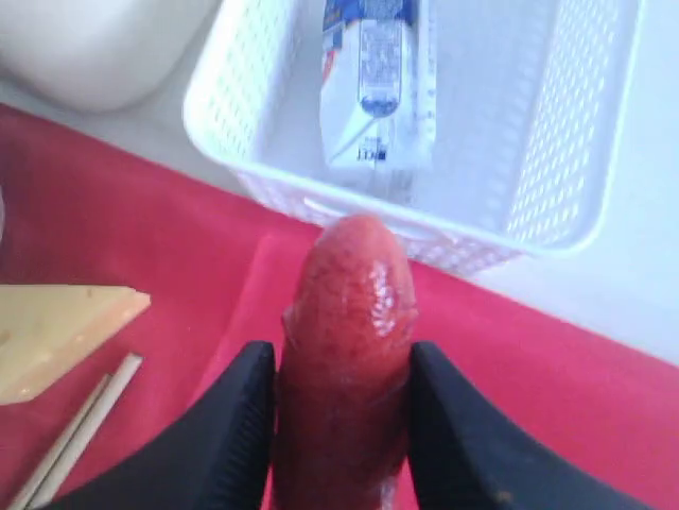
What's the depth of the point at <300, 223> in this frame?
0.249 meters
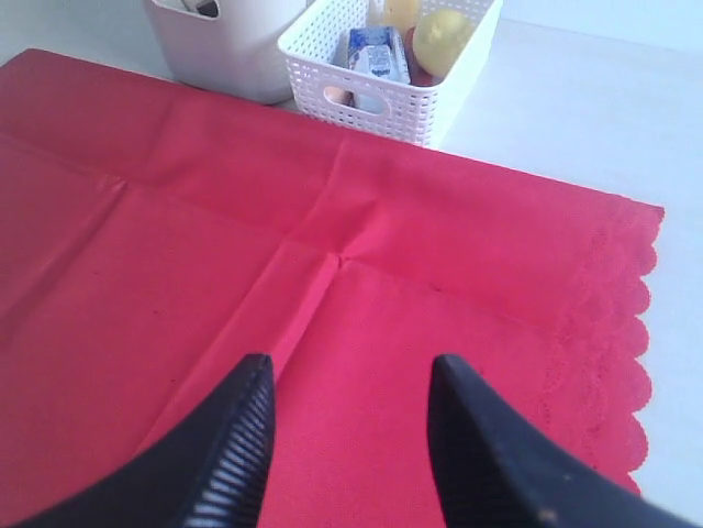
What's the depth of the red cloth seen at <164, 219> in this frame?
0.441 meters
